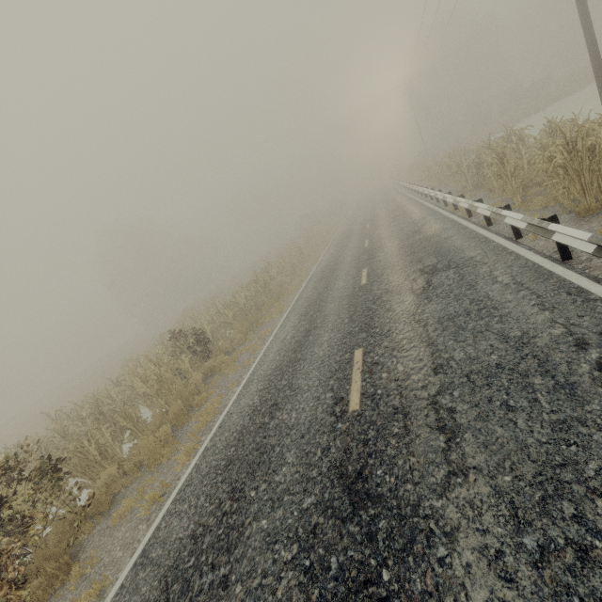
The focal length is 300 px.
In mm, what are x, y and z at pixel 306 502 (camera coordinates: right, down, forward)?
(61, 2364, 3527)

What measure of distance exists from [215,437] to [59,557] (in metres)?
3.18

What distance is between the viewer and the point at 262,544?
3.36m

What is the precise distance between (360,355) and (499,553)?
3.73m

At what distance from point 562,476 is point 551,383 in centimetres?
111

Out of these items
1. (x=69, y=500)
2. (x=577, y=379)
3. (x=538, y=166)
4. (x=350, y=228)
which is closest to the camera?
(x=577, y=379)

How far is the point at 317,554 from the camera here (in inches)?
115

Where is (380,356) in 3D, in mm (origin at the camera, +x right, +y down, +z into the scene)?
(1431, 1007, 5418)

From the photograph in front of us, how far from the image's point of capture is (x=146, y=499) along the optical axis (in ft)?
19.8

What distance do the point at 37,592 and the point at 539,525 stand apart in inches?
295

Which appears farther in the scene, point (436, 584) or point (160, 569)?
point (160, 569)

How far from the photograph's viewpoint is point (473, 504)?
2.59 m

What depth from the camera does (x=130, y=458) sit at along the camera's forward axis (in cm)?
857

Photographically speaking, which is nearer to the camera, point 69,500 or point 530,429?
point 530,429

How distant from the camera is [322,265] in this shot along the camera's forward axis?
57.7 ft

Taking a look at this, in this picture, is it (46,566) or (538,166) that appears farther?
(538,166)

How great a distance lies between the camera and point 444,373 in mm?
4180

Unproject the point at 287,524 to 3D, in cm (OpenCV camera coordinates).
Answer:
(-15, 253, 341)

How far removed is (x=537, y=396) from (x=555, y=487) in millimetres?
1028

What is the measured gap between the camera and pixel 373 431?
12.9 ft

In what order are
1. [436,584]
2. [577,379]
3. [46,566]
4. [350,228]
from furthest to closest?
[350,228], [46,566], [577,379], [436,584]

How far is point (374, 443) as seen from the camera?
3.74 m
